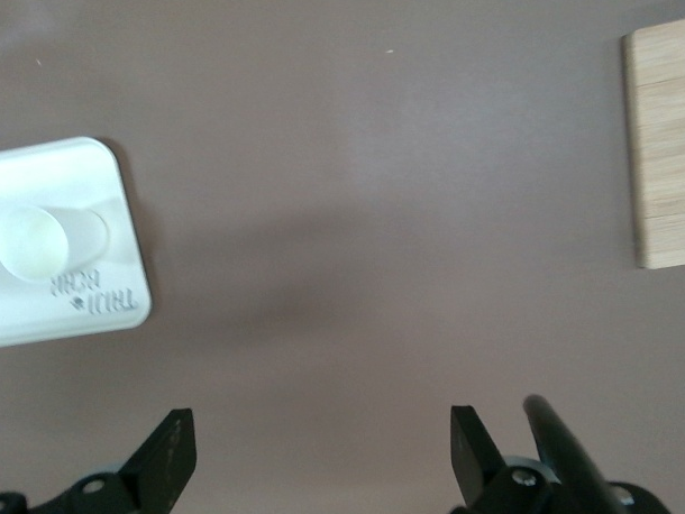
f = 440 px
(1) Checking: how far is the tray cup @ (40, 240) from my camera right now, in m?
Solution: 0.459
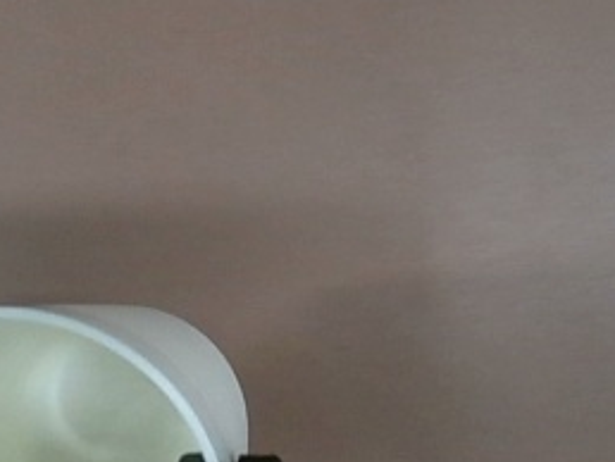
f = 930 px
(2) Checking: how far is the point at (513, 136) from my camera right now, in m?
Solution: 0.298
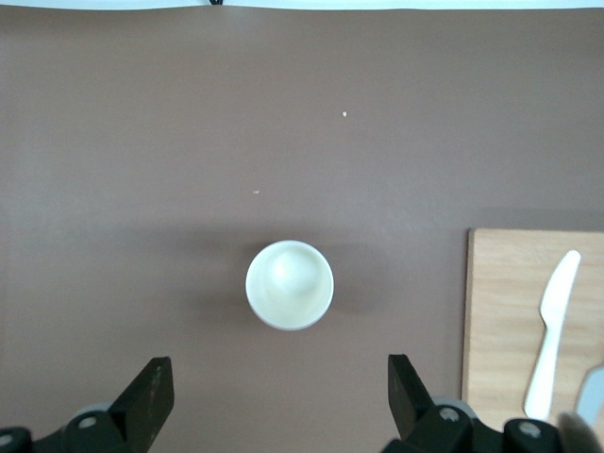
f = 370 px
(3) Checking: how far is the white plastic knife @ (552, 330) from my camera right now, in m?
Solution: 0.364
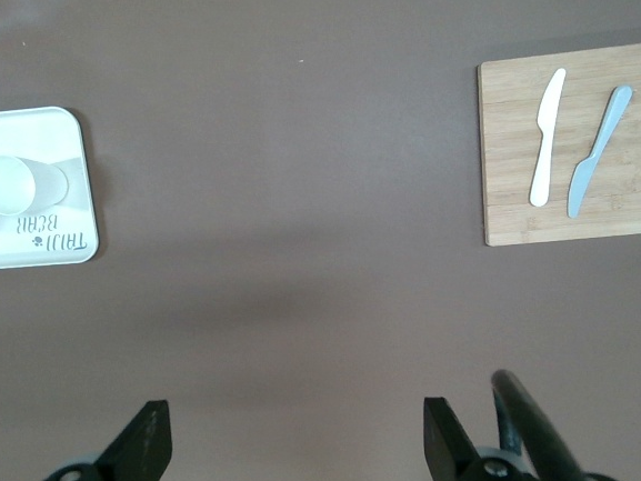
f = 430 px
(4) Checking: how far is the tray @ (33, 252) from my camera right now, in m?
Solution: 0.636
